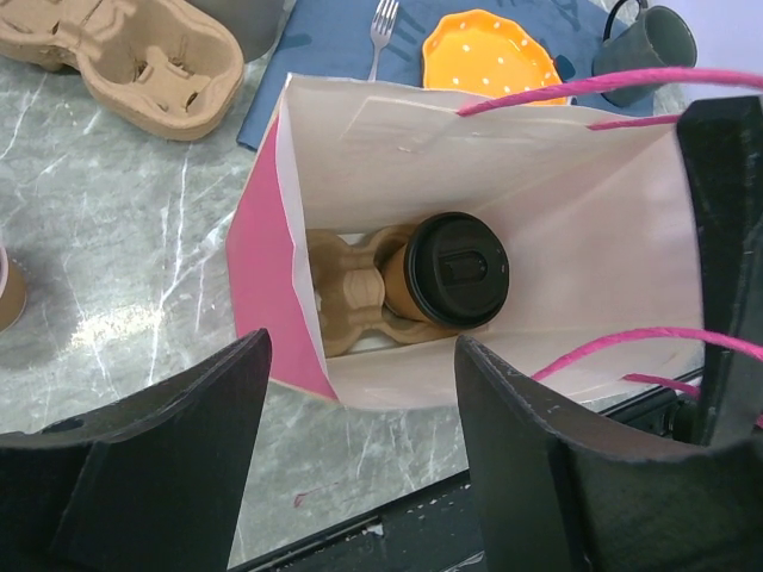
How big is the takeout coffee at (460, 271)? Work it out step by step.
Physical span: about 9.2 cm
Edge pixels: (392, 255), (508, 283)
Apparent span = sqrt((508 - 392)^2 + (283 - 255)^2) = 119 px
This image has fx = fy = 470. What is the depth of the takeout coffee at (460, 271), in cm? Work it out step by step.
Distance from the camera = focal length * physical span / apparent span = 470 * 9.2 / 119 = 36.3 cm
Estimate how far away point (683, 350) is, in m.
0.225
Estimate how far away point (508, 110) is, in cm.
21.2
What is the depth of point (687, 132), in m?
0.137
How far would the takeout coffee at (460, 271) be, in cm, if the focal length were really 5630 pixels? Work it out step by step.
Distance from the camera = focal length * physical span / apparent span = 5630 * 9.2 / 119 = 435.3 cm
